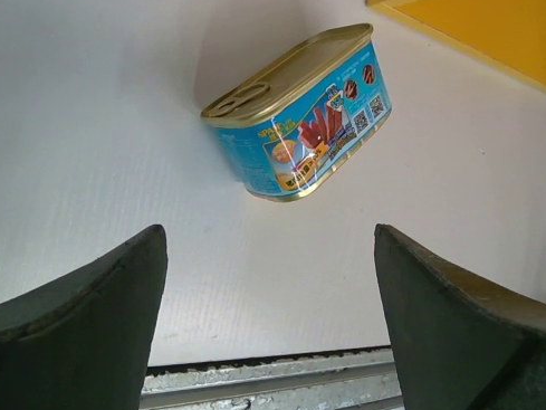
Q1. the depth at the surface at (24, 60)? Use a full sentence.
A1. The range from the camera to the surface at (24, 60) is 175 millimetres.

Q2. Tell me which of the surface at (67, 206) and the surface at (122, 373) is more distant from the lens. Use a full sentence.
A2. Between the surface at (122, 373) and the surface at (67, 206), the one that lies farther from the camera is the surface at (67, 206).

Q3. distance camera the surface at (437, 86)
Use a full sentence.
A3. The camera depth at the surface at (437, 86) is 350 millimetres.

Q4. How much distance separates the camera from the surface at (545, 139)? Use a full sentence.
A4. As far as I can tell, the surface at (545, 139) is 488 millimetres from the camera.

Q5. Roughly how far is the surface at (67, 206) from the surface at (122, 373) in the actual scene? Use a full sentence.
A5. distance from the surface at (67, 206) to the surface at (122, 373) is roughly 109 millimetres

